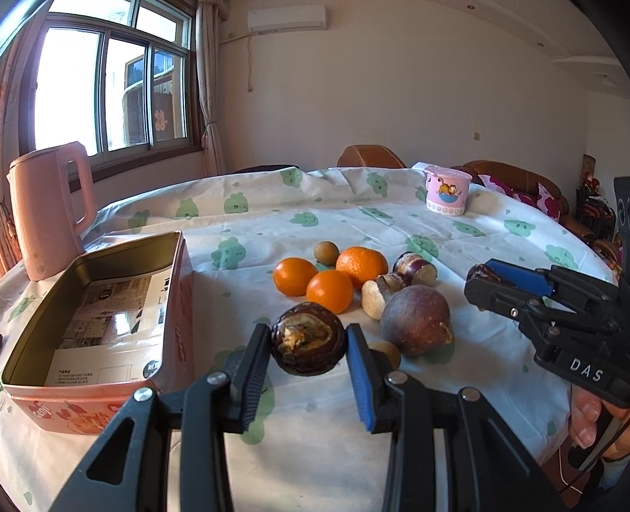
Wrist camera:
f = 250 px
point (312, 305) / point (147, 116) distance (centimetres) ... 199.6
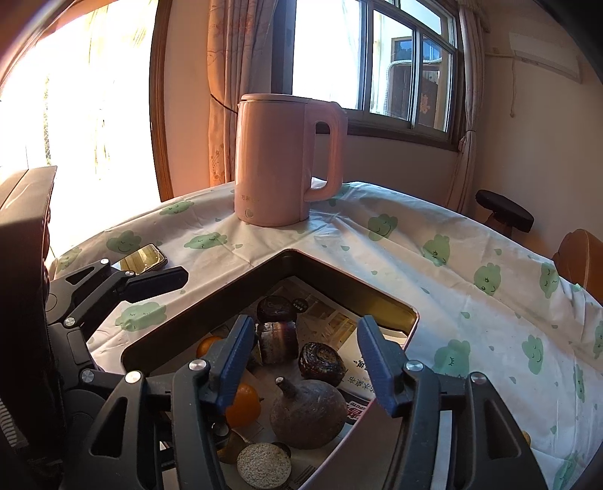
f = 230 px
point (155, 220) / point (283, 293) distance (centimetres) ... 27.1
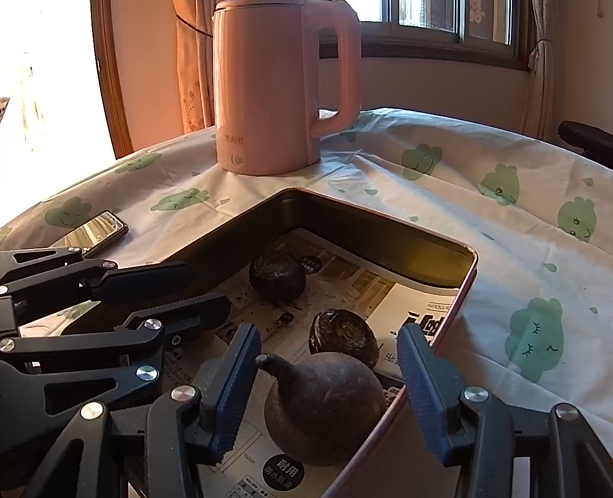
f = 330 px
point (298, 255) / point (332, 57) distance (centimetres) ... 108.2
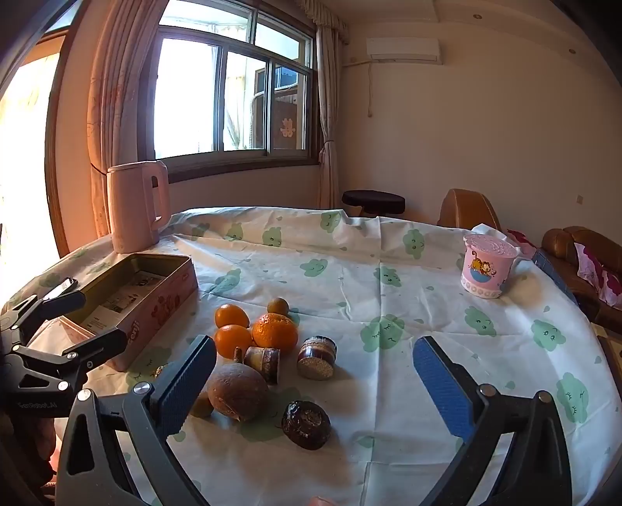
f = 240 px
point (207, 100) / point (196, 132) distance (centimetres) ... 25.6
